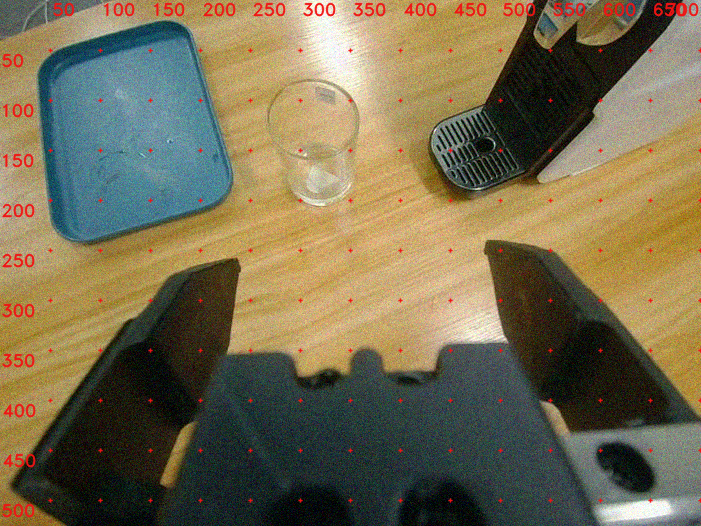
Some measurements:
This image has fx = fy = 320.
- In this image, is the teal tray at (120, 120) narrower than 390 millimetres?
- yes
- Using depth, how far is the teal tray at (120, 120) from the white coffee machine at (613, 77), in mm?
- 434 millimetres
